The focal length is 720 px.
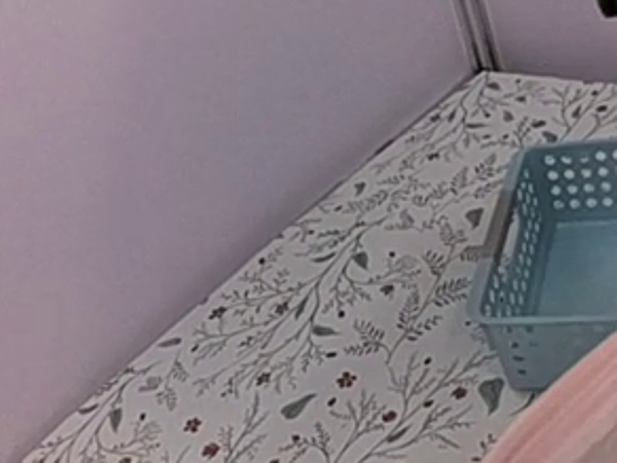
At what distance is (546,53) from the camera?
0.901 meters

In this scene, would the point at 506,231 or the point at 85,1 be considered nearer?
the point at 506,231

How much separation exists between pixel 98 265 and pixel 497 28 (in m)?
0.615

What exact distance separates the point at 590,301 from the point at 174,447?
36.5 cm

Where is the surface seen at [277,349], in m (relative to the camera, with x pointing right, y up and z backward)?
(-0.029, -0.106, -0.644)

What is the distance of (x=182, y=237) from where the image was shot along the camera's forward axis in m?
0.745

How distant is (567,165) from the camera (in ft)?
1.908

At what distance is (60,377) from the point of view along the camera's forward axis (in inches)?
26.82

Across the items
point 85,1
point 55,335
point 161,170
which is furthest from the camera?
point 161,170

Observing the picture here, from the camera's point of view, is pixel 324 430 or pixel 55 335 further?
pixel 55 335

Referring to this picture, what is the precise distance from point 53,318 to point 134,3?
1.007 feet

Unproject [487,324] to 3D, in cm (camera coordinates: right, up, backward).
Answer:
(11.4, -6.0, -45.0)

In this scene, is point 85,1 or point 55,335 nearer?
point 85,1

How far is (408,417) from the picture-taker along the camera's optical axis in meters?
0.520

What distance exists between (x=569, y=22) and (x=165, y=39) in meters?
0.504

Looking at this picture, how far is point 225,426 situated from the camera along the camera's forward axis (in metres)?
0.589

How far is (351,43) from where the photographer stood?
0.837 meters

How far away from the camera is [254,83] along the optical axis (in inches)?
30.06

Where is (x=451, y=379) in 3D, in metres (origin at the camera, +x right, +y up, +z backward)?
(0.107, -0.113, -0.533)

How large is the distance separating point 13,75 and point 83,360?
281 millimetres

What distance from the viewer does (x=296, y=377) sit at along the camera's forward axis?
1.978 feet

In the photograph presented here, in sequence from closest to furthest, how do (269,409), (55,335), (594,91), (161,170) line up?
(269,409), (55,335), (161,170), (594,91)

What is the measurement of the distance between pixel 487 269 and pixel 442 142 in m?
0.361
